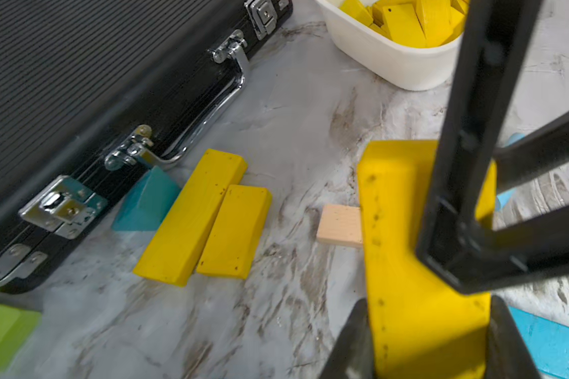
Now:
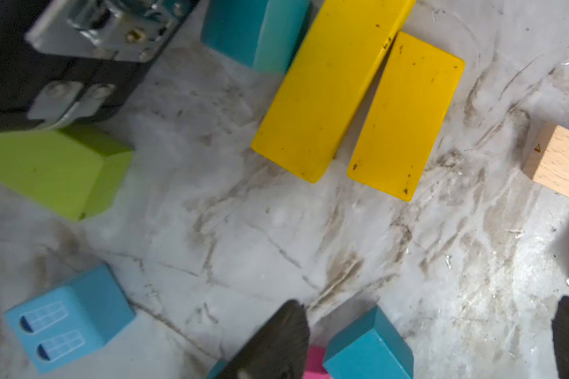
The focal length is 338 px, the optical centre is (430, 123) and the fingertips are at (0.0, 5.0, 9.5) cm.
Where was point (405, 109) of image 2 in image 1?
[234, 221]
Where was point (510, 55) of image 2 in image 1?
[301, 183]
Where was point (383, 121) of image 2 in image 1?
[220, 232]
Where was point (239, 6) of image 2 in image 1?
[136, 200]
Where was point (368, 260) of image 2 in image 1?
[217, 341]
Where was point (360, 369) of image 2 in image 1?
out of view
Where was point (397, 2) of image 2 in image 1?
[227, 171]
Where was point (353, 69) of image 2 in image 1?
[202, 209]
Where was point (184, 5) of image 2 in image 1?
[104, 204]
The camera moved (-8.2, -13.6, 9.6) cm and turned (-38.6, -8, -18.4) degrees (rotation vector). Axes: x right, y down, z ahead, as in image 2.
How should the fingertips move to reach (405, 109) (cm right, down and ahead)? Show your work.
Match in image 1: (234, 221)
Lens distortion: small
Without the rotation = (234, 221) rotated by (38.6, 8, 18.4) degrees = (295, -76)
Disparity in y = -76 - 109 = -185 px
Pixels from centre = -76 - 123 = -199 px
Depth = (focal length * move down - pixels from centre * move ahead) / disparity = (338 * (-13.6) - (-199) * 9.6) / (-185) = (-4596.8 - (-1910.4)) / (-185) = -2686.4 / (-185) = 14.5 cm
Right of the camera = (x - centre x) * depth / focal length = (405 - 430) * 14.5 / 338 = -1.1 cm
Down from the camera = (y - centre y) * depth / focal length = (109 - 123) * 14.5 / 338 = -0.6 cm
From the fingertips = (right, down, depth) - fingertips = (-1.1, -0.6, 14.5) - (0.0, 5.0, 9.5) = (-1.1, -5.6, 5.0) cm
If I closed now, would that point be between the fingertips? no
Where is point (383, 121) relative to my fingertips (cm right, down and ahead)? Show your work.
Match in image 1: (220, 232)
Lens distortion: small, but non-square pixels can throw off triangulation
Estimated depth: about 13.5 cm
Right of the camera = (x - centre x) * depth / focal length = (383 - 430) * 13.5 / 338 = -1.9 cm
Down from the camera = (y - centre y) * depth / focal length = (121 - 123) * 13.5 / 338 = -0.1 cm
From the fingertips = (right, down, depth) - fingertips = (-1.9, -0.1, 13.5) - (0.0, 5.0, 9.5) = (-1.9, -5.1, 4.0) cm
If I closed now, would that point be between the fingertips? no
